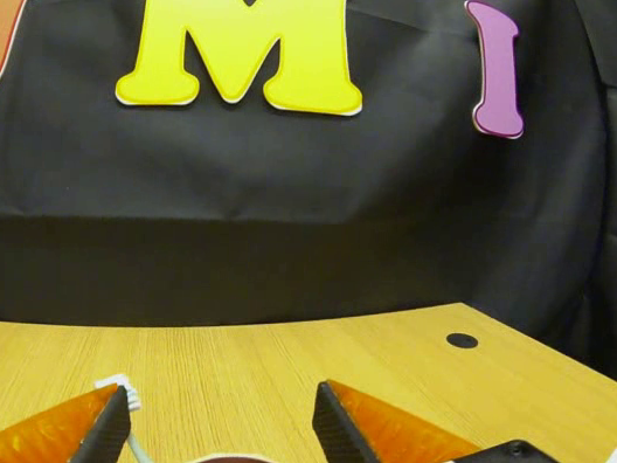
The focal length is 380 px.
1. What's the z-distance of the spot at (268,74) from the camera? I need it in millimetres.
Approximately 462mm.
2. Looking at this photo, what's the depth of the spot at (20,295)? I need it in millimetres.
Approximately 398mm.
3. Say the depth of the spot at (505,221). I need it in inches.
Approximately 24.5in.
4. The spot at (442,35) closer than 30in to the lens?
Yes.
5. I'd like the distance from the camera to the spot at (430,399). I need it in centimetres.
Approximately 37.6cm.
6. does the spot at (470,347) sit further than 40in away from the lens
No.
